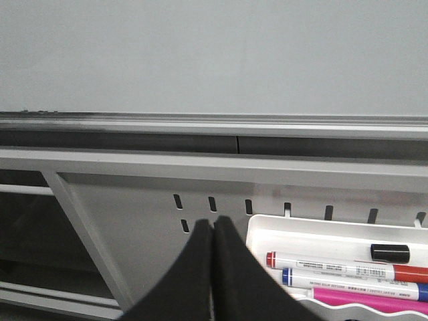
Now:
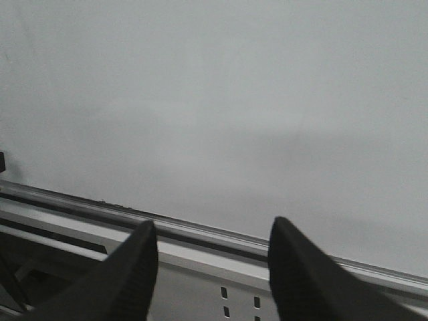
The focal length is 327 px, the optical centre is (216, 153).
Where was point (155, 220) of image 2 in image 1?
[86, 120]
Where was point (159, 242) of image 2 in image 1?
[99, 153]
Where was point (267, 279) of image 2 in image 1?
[216, 166]
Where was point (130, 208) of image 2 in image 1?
[55, 111]
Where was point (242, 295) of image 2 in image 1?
[196, 198]
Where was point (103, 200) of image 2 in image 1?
[25, 109]
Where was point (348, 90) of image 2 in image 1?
out of view
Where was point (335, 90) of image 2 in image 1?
out of view
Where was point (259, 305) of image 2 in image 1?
[215, 208]
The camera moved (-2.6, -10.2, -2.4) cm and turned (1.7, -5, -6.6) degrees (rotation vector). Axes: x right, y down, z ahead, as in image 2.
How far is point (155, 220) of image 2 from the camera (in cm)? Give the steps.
Same point in image 1: (86, 120)
Lens distortion: small
Corrected for the turn = (86, 120) rotated by (-1.7, 5, 6.6) degrees = (122, 118)
Disparity in y = 118 - 220 = -102 px
Pixels from centre = 118 - 153 = -35 px
Depth = (focal length * move down - pixels from centre * move ahead) / disparity = (327 * (-10.2) - (-35) * (-2.4)) / (-102) = (-3335.4 - 84) / (-102) = -3419.4 / (-102) = 33.5 cm
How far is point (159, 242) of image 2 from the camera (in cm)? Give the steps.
Same point in image 1: (99, 153)
Lens distortion: small
Corrected for the turn = (99, 153) rotated by (-1.7, 5, 6.6) degrees = (130, 151)
Disparity in y = 151 - 242 = -91 px
Pixels from centre = 151 - 153 = -2 px
Depth = (focal length * move down - pixels from centre * move ahead) / disparity = (327 * (-10.2) - (-2) * (-2.4)) / (-91) = (-3335.4 - 4.8) / (-91) = -3340.2 / (-91) = 36.7 cm
